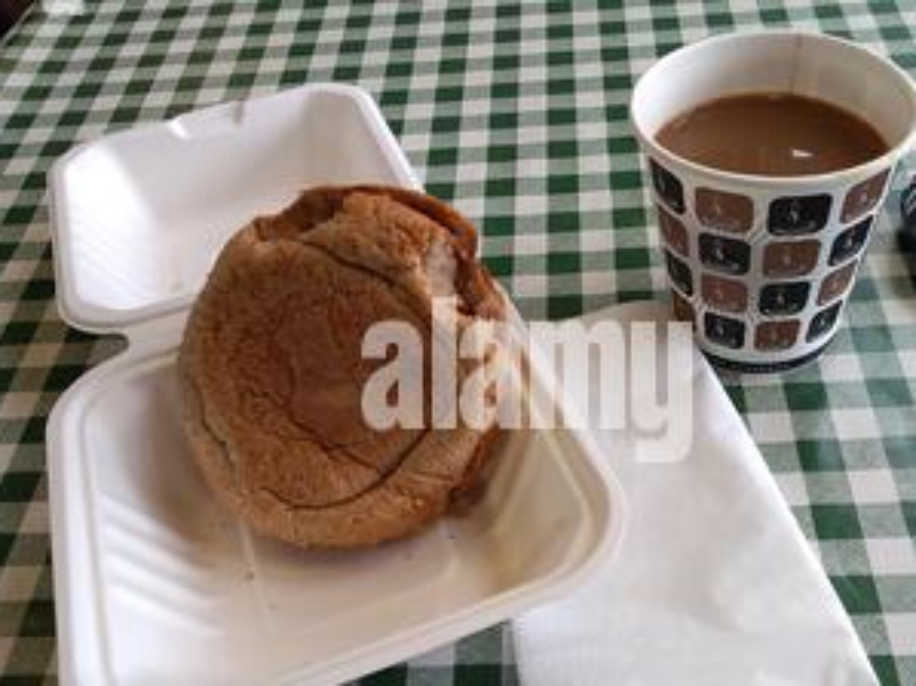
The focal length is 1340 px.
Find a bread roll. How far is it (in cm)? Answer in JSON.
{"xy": [320, 369], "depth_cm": 38.0}
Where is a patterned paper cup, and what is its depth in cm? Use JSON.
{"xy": [770, 225], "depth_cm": 38.2}
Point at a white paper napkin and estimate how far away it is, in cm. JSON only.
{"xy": [696, 604], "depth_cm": 36.6}
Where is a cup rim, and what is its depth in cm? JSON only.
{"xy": [779, 179], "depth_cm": 37.3}
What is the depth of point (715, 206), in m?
0.384
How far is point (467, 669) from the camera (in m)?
0.366
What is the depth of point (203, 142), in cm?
50.4
